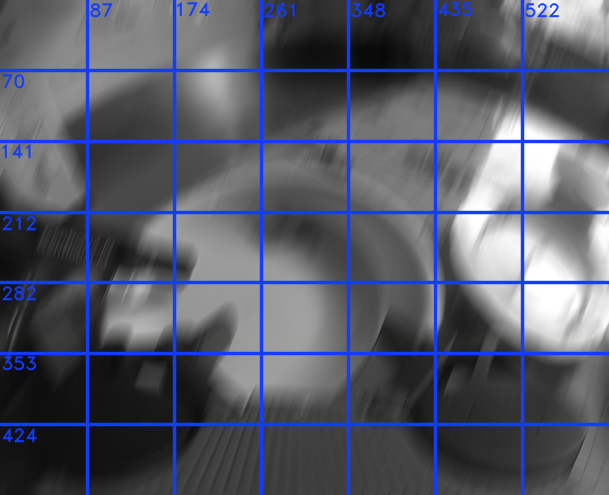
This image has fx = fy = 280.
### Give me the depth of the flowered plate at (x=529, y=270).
19.2cm

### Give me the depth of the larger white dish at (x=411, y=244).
17.4cm

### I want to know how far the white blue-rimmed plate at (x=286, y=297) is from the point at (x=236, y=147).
33.4cm

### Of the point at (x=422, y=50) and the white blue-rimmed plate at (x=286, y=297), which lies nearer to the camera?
the white blue-rimmed plate at (x=286, y=297)

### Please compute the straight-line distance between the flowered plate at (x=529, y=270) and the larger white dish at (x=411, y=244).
13.0cm

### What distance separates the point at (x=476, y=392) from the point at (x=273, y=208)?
17.7cm

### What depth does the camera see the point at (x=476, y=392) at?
5.5cm

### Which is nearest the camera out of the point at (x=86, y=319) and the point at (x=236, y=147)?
the point at (x=86, y=319)

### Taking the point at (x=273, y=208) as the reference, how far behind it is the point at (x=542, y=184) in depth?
7.6cm

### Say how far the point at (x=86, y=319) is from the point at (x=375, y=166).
34.1cm

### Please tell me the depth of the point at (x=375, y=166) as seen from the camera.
31.4cm

